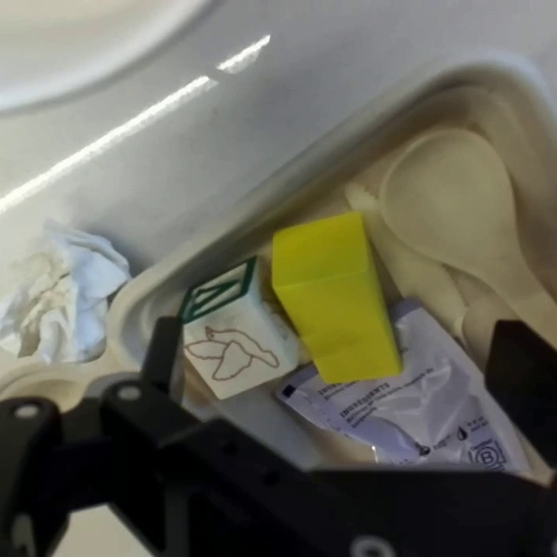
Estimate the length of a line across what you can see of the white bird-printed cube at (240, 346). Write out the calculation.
True size ≈ 3.7 cm
Opposite edges: (209, 281), (259, 385)
Size in the image = √((259 - 209)² + (385 - 281)²) = 115 px
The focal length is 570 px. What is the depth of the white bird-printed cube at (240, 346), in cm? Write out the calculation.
Distance = focal length · true size / size in the image = 570 · 3.7 / 115 = 18.3 cm
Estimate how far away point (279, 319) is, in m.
0.174
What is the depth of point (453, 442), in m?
0.212
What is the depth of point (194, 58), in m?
0.169
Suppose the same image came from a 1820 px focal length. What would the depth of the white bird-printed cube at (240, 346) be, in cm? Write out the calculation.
Distance = focal length · true size / size in the image = 1820 · 3.7 / 115 = 58.6 cm
